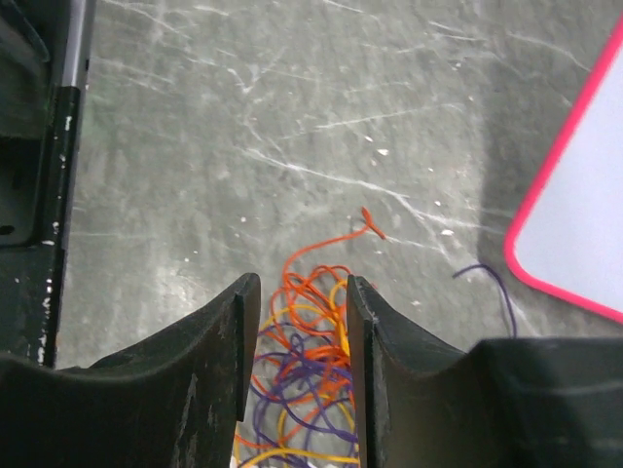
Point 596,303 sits 23.1 centimeters from the camera.
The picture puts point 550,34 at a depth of 29.1 centimeters.
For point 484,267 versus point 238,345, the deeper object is point 484,267.
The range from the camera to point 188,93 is 30.0 centimeters.
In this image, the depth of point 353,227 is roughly 27.0 centimeters.
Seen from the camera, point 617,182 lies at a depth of 20.6 centimeters.
